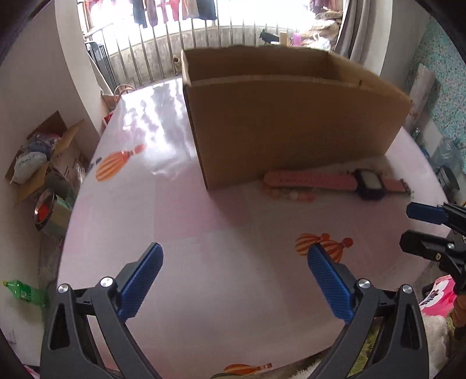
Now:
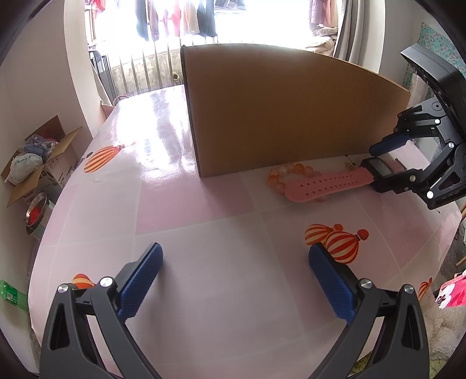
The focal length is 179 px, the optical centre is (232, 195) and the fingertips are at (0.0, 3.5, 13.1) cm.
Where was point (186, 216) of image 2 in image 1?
[196, 227]
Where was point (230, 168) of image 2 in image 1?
[233, 181]
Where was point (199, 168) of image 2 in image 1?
[205, 181]
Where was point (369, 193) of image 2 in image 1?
[357, 203]
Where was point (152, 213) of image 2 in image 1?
[165, 223]
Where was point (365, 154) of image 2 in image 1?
[361, 162]
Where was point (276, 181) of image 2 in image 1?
[274, 193]
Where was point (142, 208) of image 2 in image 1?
[156, 218]
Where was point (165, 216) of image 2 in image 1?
[177, 226]
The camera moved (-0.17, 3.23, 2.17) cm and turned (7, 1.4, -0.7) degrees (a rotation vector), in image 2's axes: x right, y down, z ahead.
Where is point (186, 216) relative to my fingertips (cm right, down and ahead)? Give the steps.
In image 1: (196, 227)
Lens distortion: small
Corrected for the turn = (196, 227) rotated by (-7, -1.4, 0.7) degrees = (190, 250)
Disparity in y = 250 − 216 = 34 px
Pixels from centre = 250 − 195 = 55 px
Depth = (focal length × move down − pixels from centre × move ahead) / disparity = (179 × 3.23 − 55 × 2.17) / 34 = (578.17 − 119.35) / 34 = 458.82 / 34 = 13.5 cm
Right of the camera = (x − centre x) × depth / focal length = (186 − 232) × 13.5 / 179 = -3.5 cm
Down from the camera = (y − centre y) × depth / focal length = (216 − 195) × 13.5 / 179 = 1.6 cm
From the fingertips = (right, down, depth) − fingertips = (-3.5, 1.6, 13.5) − (0.0, 3.5, 13.1) = (-3.5, -1.9, 0.4) cm
Would closing now pinch that exact spot? maybe
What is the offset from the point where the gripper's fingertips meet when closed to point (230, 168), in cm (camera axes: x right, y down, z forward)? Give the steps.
In image 1: (233, 181)
Lens distortion: small
Corrected for the turn = (233, 181) rotated by (-7, -1.4, 0.7) degrees = (229, 203)
Disparity in y = 203 − 168 = 35 px
Pixels from centre = 203 − 195 = 8 px
Depth = (focal length × move down − pixels from centre × move ahead) / disparity = (179 × 3.23 − 8 × 2.17) / 35 = (578.17 − 17.36) / 35 = 560.81 / 35 = 16.0 cm
Right of the camera = (x − centre x) × depth / focal length = (230 − 232) × 16.0 / 179 = -0.2 cm
Down from the camera = (y − centre y) × depth / focal length = (168 − 195) × 16.0 / 179 = -2.4 cm
From the fingertips = (right, down, depth) − fingertips = (-0.2, -2.4, 16.0) − (0.0, 3.5, 13.1) = (-0.2, -5.9, 2.9) cm
Would closing now pinch that exact spot? no
